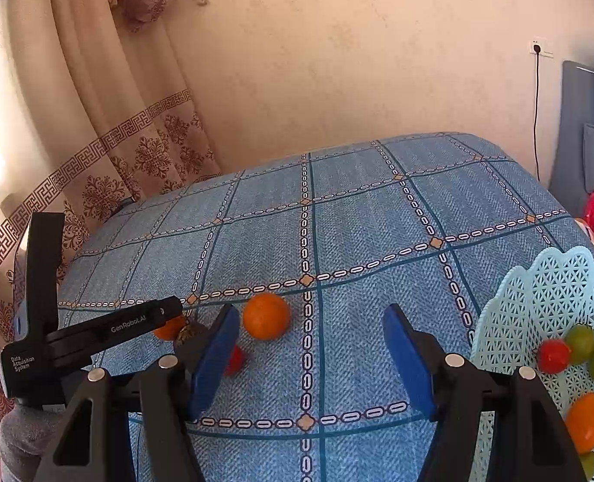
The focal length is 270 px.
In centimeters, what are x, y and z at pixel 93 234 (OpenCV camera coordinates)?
(-45.5, -1.4, 46.4)

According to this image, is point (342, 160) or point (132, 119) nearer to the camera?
point (342, 160)

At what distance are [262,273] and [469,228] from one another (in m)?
0.215

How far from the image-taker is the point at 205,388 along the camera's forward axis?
0.242 ft

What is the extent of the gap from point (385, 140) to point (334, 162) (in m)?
0.113

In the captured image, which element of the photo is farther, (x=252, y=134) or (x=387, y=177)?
(x=252, y=134)

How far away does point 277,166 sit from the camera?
454 millimetres

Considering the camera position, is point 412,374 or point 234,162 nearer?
point 412,374

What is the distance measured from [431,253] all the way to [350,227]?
0.093 meters

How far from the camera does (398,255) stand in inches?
8.96

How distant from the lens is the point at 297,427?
0.152 metres

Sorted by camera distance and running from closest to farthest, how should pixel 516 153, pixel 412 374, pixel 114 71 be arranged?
pixel 412 374 < pixel 114 71 < pixel 516 153

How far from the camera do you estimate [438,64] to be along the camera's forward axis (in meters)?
0.743

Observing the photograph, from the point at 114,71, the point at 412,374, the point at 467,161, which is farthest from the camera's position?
the point at 114,71

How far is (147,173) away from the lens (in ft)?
2.306

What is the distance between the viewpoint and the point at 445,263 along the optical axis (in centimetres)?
20.7

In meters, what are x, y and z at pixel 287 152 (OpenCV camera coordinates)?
(-0.040, -0.372, 1.079)

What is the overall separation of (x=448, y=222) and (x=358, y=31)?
2.892 ft

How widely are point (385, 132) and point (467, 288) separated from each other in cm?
95.0

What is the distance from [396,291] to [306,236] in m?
0.118

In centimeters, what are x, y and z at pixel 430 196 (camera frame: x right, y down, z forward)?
(15.1, -5.1, 27.0)

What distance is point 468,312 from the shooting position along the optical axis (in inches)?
6.61

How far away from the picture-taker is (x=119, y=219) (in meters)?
0.488
